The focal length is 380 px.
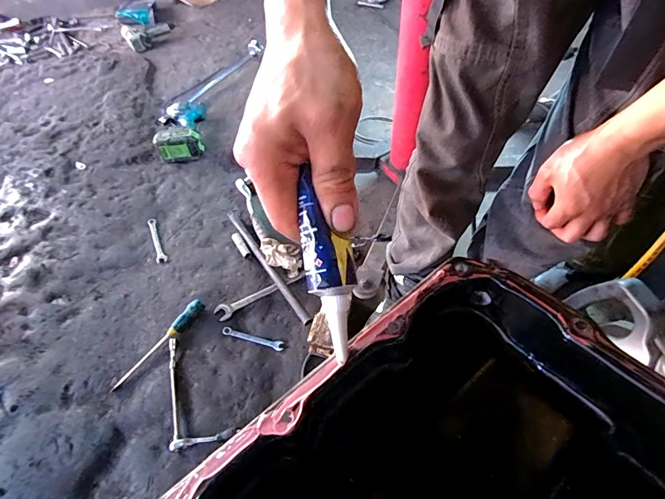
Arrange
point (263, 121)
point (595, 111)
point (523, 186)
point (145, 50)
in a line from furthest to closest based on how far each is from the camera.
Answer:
point (145, 50), point (523, 186), point (595, 111), point (263, 121)

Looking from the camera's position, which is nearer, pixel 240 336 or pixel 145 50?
pixel 240 336

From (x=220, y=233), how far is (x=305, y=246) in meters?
0.873

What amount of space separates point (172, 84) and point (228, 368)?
128.7cm

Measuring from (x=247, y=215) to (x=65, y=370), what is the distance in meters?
0.552

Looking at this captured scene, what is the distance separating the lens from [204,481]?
18.2 cm

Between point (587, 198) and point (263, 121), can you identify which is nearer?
point (263, 121)

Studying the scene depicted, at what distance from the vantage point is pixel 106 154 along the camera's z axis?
1250mm

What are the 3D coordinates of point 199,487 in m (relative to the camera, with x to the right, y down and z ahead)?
(-0.063, 0.113, 0.180)

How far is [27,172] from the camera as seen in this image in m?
1.188

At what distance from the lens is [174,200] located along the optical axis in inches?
44.59

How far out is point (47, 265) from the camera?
3.120ft

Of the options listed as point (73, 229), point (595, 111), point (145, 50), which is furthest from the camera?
point (145, 50)

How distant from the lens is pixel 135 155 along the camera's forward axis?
1.258 metres

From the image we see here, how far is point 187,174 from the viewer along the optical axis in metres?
1.208

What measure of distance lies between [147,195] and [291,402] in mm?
1110

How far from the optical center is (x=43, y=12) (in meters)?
2.021

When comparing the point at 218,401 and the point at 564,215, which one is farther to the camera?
the point at 218,401

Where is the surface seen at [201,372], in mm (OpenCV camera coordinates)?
(-274, 257, 793)

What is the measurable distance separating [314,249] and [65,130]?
4.880 feet

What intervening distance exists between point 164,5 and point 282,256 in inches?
75.41

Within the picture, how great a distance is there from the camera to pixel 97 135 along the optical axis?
1.307m

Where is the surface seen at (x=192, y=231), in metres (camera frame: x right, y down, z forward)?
(-0.386, -0.051, 1.049)
